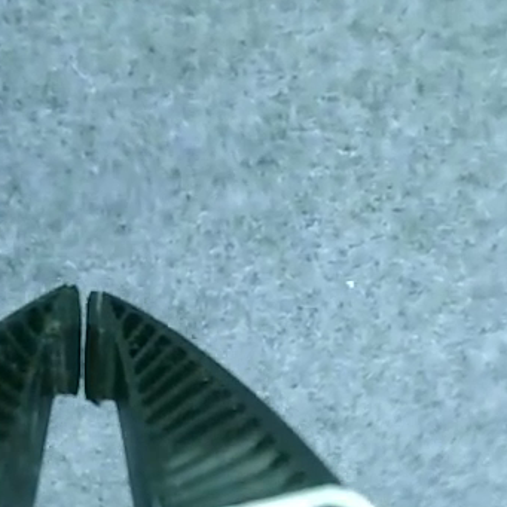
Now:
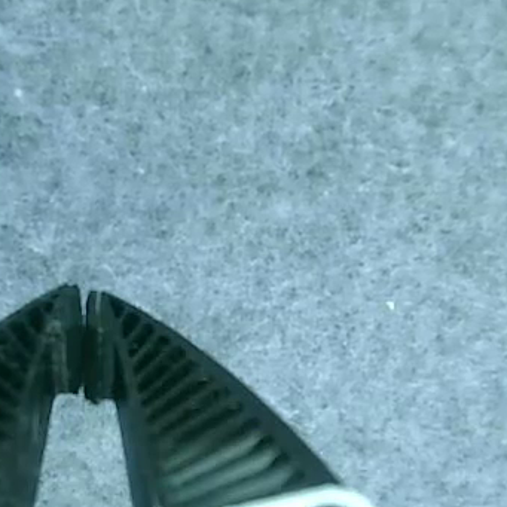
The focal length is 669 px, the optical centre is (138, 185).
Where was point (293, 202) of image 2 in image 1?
[248, 191]
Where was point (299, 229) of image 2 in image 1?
[256, 216]
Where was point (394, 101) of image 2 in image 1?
[337, 87]
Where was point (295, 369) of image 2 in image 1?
[262, 352]
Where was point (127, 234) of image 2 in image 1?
[87, 230]
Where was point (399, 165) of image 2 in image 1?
[347, 149]
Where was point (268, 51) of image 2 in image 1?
[211, 46]
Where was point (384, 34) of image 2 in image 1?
[322, 24]
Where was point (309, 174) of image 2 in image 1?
[261, 163]
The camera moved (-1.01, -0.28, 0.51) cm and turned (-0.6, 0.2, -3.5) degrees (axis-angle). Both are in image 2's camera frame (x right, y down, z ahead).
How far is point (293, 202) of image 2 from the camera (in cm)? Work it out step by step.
Same point in image 1: (248, 191)
Lens distortion: small
Without the rotation = (248, 191) rotated by (0.6, -0.2, 3.5) degrees = (245, 191)
Parallax in x = 245 − 293 = -48 px
Pixels from centre = 245 − 138 = 107 px
Depth = (focal length × move right − pixels from centre × move ahead) ÷ parallax = (669 × (-1.01) − 107 × 0.51) ÷ (-48) = (-675.69 − 54.57) ÷ (-48) = -730.26 ÷ (-48) = 15.2 cm
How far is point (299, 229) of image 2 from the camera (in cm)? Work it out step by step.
Same point in image 1: (256, 216)
Lens distortion: small
Without the rotation = (256, 216) rotated by (0.6, -0.2, 3.5) degrees = (252, 216)
Parallax in x = 252 − 299 = -47 px
Pixels from centre = 252 − 138 = 114 px
Depth = (focal length × move right − pixels from centre × move ahead) ÷ parallax = (669 × (-1.01) − 114 × 0.51) ÷ (-47) = (-675.69 − 58.14) ÷ (-47) = -733.83 ÷ (-47) = 15.6 cm
